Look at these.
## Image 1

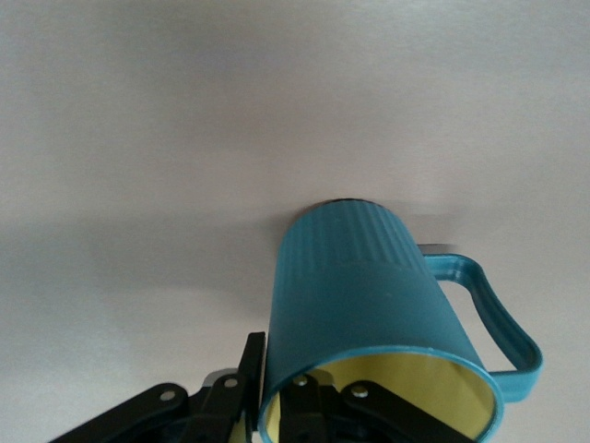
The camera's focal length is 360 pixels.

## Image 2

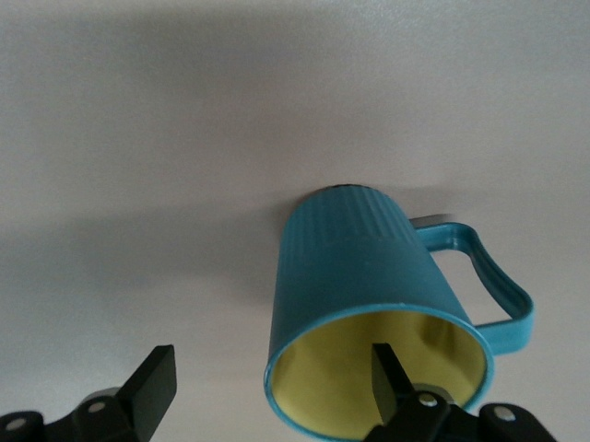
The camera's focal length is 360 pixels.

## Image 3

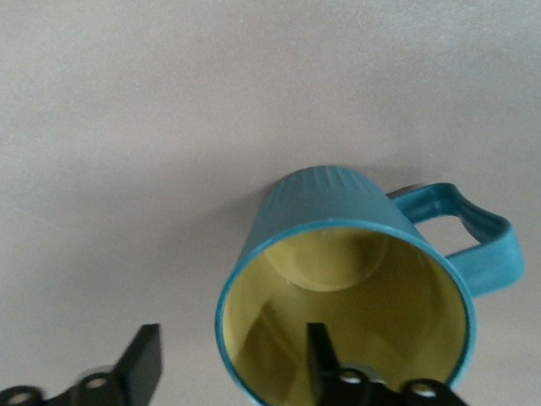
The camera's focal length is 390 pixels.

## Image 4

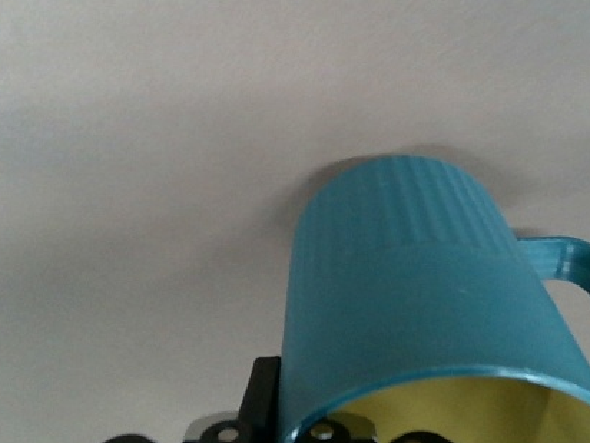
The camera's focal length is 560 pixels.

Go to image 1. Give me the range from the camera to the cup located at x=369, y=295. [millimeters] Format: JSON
{"estimate_mm": 120}
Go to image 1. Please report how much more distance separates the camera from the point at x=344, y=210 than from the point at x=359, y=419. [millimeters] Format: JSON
{"estimate_mm": 64}
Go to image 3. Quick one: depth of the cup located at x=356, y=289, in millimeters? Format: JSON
{"estimate_mm": 204}
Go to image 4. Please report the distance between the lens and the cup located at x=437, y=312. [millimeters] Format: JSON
{"estimate_mm": 115}
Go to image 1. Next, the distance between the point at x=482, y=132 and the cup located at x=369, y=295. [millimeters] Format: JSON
{"estimate_mm": 100}
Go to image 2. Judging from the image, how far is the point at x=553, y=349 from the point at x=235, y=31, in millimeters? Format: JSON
{"estimate_mm": 295}
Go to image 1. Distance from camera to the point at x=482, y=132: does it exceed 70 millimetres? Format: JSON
{"estimate": true}
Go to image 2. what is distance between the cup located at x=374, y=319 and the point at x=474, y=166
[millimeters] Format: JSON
{"estimate_mm": 96}
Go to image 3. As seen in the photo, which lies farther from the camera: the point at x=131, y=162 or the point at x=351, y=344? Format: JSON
{"estimate": "point at x=131, y=162"}
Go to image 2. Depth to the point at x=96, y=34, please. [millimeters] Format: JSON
{"estimate_mm": 153}
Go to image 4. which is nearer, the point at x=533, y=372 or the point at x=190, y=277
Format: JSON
{"estimate": "point at x=533, y=372"}
